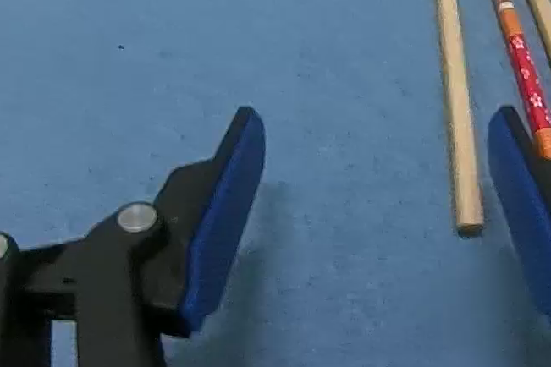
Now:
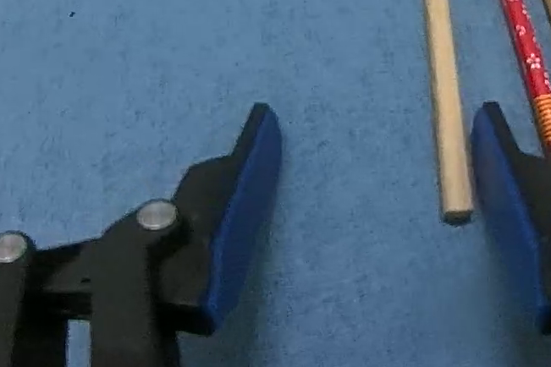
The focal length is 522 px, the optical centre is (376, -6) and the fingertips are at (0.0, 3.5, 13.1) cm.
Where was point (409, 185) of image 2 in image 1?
[426, 203]
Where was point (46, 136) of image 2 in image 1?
[92, 157]
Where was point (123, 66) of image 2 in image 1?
[168, 97]
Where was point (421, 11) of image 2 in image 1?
[438, 55]
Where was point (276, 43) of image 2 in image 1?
[306, 80]
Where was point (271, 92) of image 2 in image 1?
[302, 122]
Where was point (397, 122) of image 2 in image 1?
[415, 150]
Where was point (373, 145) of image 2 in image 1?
[394, 170]
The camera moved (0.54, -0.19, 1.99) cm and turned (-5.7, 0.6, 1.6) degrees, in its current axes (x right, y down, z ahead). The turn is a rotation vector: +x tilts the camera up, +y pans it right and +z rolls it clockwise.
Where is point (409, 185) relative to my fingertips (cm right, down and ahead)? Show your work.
Match in image 1: (426, 203)
Lens distortion: too large to triangulate
Depth by eye: about 11.5 cm
Right of the camera: about 0.7 cm
Down from the camera: about 4.4 cm
From the fingertips = (right, down, depth) - fingertips = (0.7, 4.4, 11.5) - (0.0, 3.5, 13.1) = (0.7, 0.9, -1.6) cm
Between the fingers? yes
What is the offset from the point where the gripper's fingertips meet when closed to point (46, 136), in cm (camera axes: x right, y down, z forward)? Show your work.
Match in image 1: (92, 157)
Lens distortion: too large to triangulate
Depth by eye: about 11.9 cm
Right of the camera: about -9.1 cm
Down from the camera: about 3.9 cm
From the fingertips = (right, down, depth) - fingertips = (-9.1, 3.9, 11.9) - (0.0, 3.5, 13.1) = (-9.1, 0.4, -1.2) cm
Between the fingers? no
